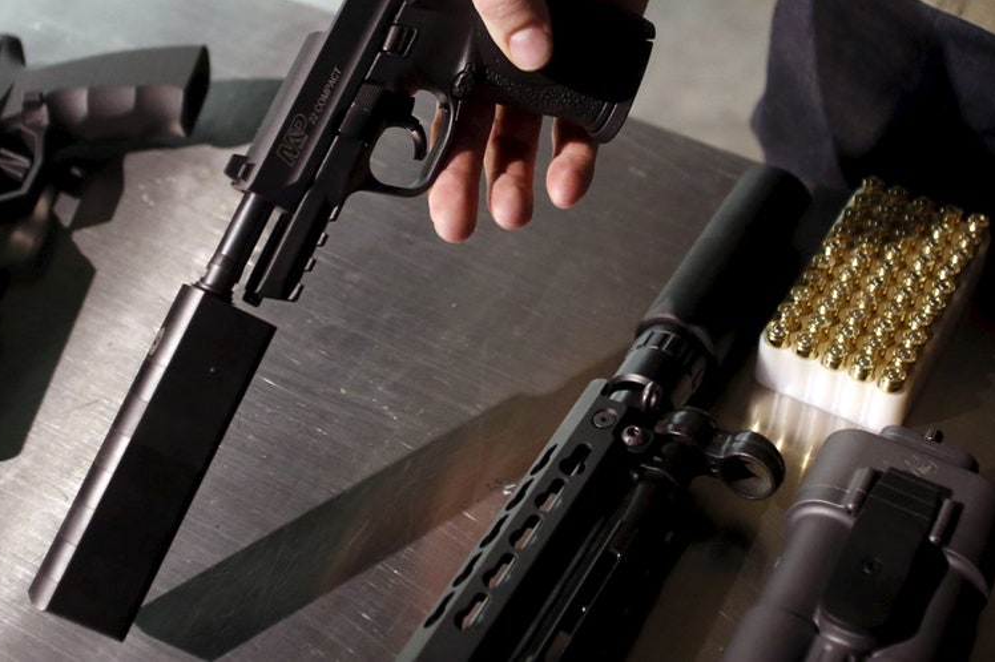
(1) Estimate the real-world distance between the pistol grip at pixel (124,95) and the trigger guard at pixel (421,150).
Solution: Around 15.5 cm.
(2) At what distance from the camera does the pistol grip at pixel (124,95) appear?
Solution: Around 93.5 cm.
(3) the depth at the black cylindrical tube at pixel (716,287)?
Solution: Around 83.0 cm.
